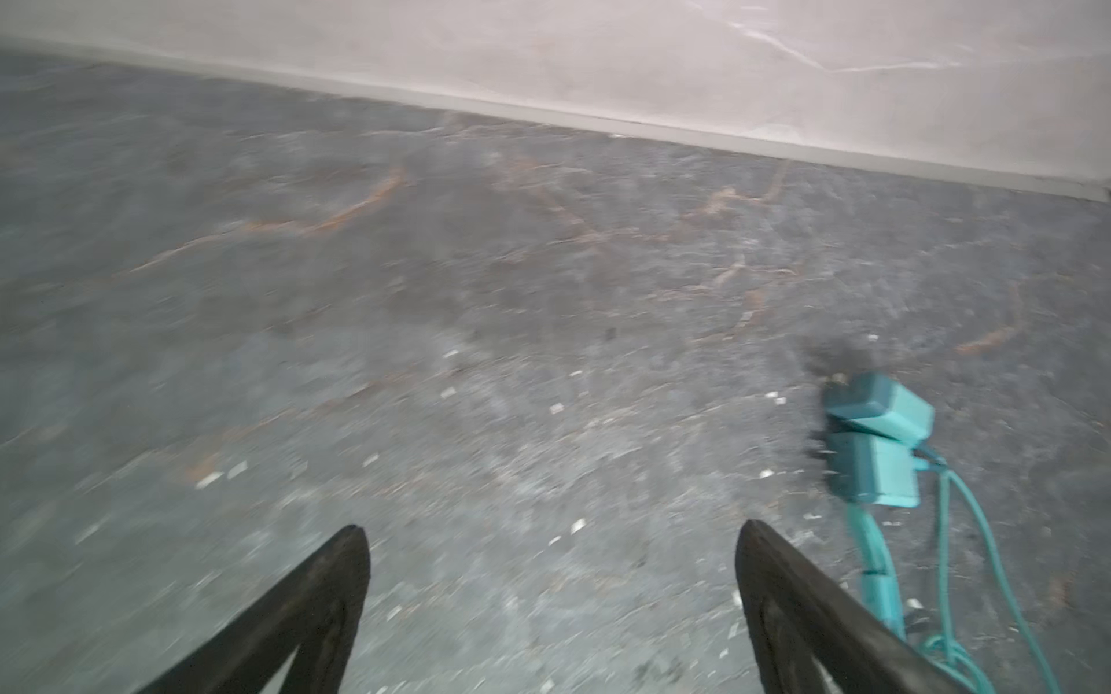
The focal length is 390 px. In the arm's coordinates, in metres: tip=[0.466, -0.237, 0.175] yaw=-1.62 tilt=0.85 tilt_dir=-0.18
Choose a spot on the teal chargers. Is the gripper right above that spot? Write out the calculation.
Teal chargers: at (874, 439)
Spot straight below the gripper: (515, 515)
Offset right in the picture ≈ 0.239 m
Offset up in the picture ≈ 0.041 m
Picture right, in the arm's axes = (cos(yaw), sin(yaw)) = (cos(-1.62), sin(-1.62)) = (-0.049, -0.999)
Picture up, in the arm's axes = (-sin(yaw), cos(yaw)) = (0.999, -0.049)
Move = offset right × picture right + offset up × picture up = 0.239 × (-0.049, -0.999) + 0.041 × (0.999, -0.049) = (0.029, -0.241) m
Target = tip + move = (0.466, -0.237) + (0.029, -0.241) = (0.495, -0.478) m
Length of the move = √(0.029² + (-0.241)²) = 0.243 m
Lined up (within 0.02 m)? 0.243 ≥ 0.02, so no
